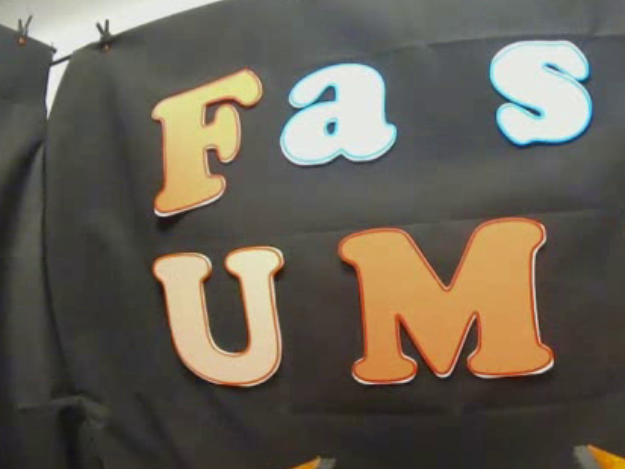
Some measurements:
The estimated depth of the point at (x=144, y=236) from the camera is 116.6 cm.
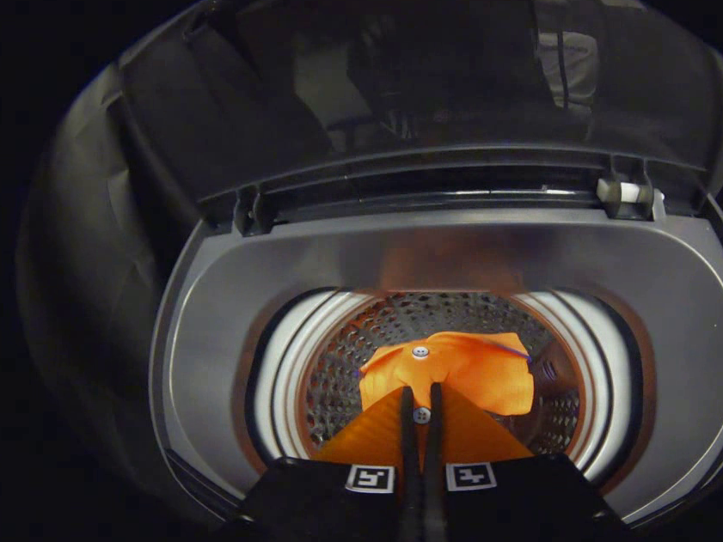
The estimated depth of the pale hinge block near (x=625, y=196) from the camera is 8.8 cm.
